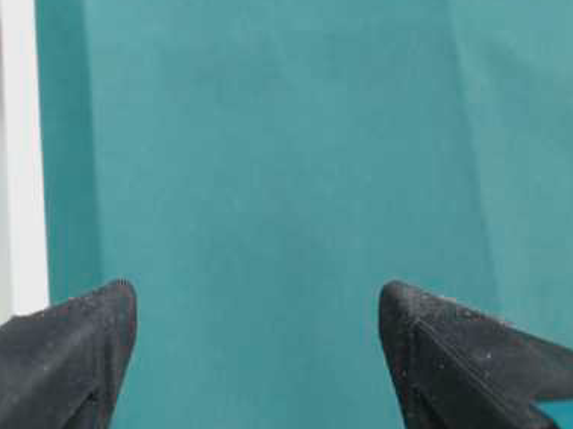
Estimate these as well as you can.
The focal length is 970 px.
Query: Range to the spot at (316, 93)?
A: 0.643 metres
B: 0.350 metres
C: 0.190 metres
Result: B
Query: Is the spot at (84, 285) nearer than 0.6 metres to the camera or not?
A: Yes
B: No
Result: A
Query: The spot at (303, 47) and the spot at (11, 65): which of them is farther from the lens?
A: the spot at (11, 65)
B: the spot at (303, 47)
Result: B
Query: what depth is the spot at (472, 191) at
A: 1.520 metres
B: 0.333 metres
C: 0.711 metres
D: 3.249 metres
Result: B
